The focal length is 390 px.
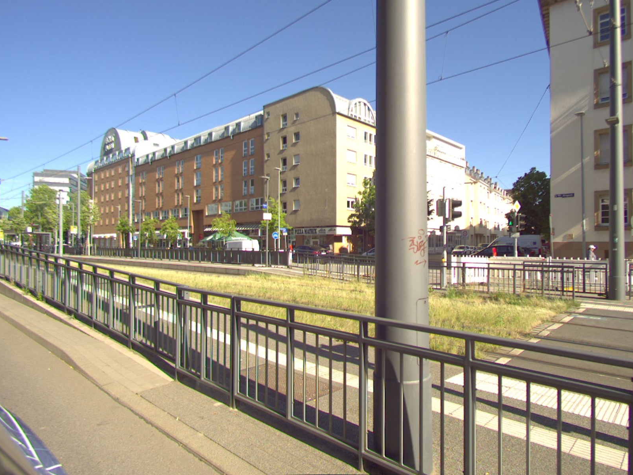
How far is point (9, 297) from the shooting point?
974cm

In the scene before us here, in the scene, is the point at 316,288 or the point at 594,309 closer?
the point at 594,309

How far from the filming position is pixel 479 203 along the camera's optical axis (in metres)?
73.0

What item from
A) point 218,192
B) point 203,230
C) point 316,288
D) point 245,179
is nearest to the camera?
point 316,288

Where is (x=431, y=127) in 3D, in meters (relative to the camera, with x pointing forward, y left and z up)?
(2.42, -0.71, 0.67)

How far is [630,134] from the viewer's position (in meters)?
19.2

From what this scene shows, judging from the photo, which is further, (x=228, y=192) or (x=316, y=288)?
(x=228, y=192)

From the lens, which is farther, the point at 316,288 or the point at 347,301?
the point at 316,288

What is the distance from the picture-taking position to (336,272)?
1750 centimetres

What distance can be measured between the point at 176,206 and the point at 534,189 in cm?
5790

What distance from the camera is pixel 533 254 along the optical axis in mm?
34040

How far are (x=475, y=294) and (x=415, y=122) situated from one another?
9.54 m

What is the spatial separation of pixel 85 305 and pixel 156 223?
212 ft

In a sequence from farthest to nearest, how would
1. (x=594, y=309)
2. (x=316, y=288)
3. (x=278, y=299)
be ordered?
(x=316, y=288)
(x=278, y=299)
(x=594, y=309)

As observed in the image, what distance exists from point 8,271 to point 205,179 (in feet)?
183

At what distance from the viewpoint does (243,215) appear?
57237 mm

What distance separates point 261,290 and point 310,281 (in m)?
2.81

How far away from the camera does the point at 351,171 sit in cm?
4584

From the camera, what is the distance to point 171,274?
66.7 feet

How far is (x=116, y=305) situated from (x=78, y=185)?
43.3 metres

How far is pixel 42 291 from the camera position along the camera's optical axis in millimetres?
8507

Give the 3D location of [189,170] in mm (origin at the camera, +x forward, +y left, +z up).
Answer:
(68392, 21607, 11113)

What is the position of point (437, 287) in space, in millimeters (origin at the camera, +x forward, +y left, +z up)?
(14123, -4393, -1742)
